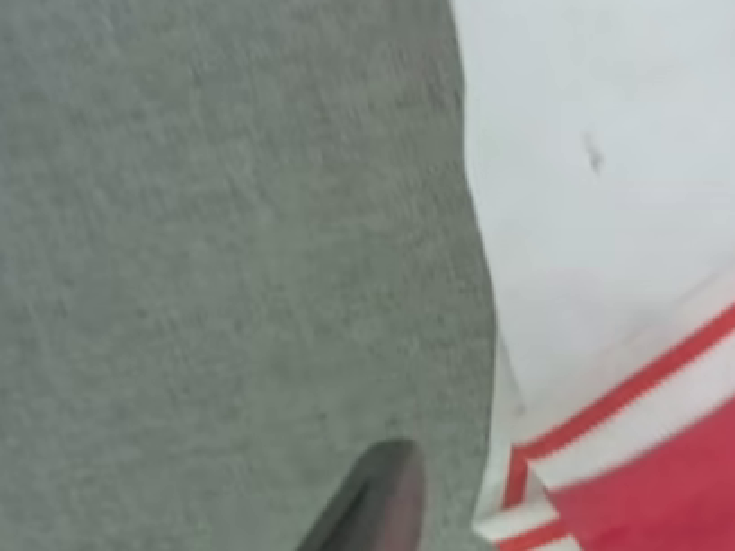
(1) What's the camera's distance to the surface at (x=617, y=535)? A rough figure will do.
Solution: Approximately 17 centimetres
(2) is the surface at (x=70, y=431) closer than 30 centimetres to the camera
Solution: Yes
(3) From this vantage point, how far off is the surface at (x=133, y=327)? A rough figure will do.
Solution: Approximately 19 centimetres
